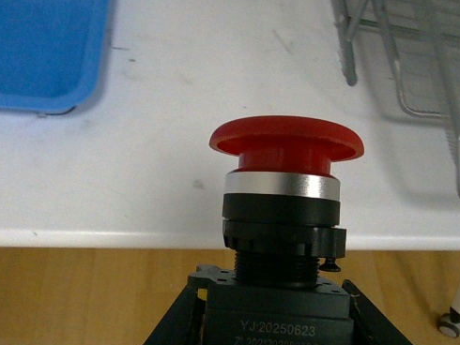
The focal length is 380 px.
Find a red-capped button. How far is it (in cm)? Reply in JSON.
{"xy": [299, 144], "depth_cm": 8.1}
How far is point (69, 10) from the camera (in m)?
0.346
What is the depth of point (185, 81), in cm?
34.1
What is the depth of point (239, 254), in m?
0.086
